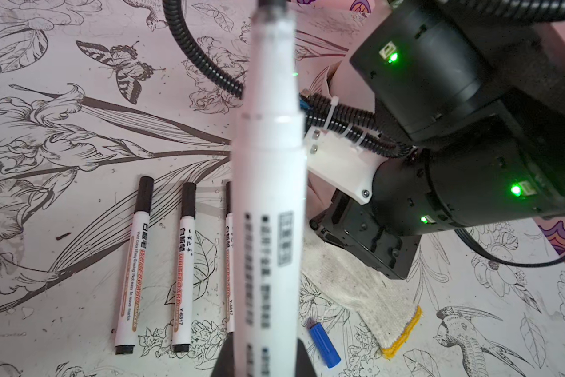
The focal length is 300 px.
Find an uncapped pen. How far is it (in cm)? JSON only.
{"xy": [270, 202], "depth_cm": 4.8}
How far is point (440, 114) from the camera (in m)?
0.15
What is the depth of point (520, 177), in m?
0.14
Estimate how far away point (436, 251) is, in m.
0.39
